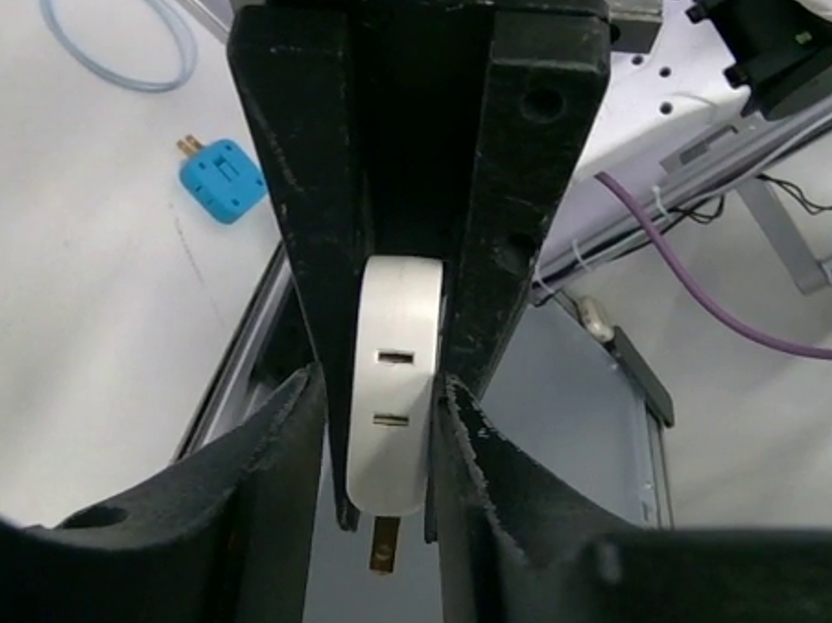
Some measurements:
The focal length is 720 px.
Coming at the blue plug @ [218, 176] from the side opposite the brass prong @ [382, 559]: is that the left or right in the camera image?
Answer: Left.
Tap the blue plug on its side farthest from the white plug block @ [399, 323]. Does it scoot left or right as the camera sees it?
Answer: Right.
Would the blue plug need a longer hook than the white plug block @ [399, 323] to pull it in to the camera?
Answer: Yes.
